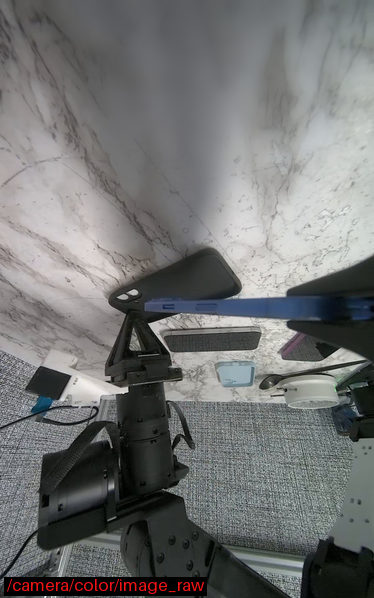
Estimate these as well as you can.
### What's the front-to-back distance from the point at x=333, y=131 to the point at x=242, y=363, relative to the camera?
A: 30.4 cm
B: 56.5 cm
A: 30.4 cm

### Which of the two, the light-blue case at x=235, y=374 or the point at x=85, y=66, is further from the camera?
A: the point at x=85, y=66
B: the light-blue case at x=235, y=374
B: the light-blue case at x=235, y=374

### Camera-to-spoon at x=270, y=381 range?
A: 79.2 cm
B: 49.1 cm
B: 49.1 cm

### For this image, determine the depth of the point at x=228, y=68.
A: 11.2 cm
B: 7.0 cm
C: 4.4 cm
A: 11.2 cm

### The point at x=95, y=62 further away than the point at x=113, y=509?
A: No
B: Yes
A: No

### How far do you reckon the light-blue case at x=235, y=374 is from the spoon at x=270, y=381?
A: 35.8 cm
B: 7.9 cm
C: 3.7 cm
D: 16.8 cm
B: 7.9 cm

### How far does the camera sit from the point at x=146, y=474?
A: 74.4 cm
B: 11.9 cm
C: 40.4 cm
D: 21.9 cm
D: 21.9 cm

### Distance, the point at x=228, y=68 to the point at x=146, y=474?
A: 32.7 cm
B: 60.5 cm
A: 32.7 cm

